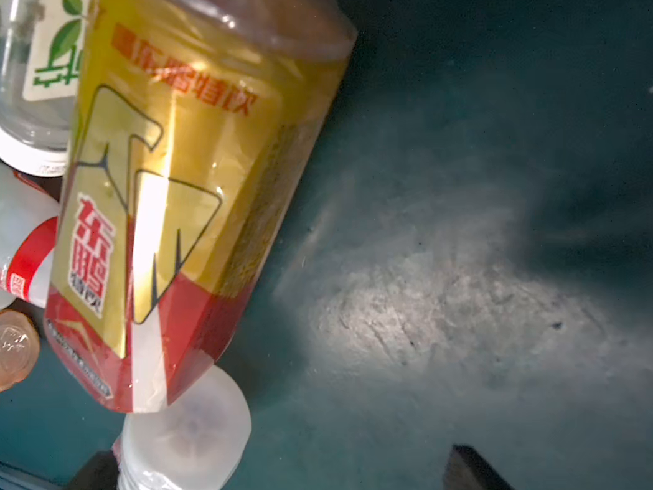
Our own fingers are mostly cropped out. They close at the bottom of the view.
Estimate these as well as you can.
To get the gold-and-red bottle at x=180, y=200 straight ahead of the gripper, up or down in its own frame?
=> Up
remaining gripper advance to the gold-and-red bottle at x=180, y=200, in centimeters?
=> 3.4 centimeters
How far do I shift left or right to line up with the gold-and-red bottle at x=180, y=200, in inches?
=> Left: 0.8 inches
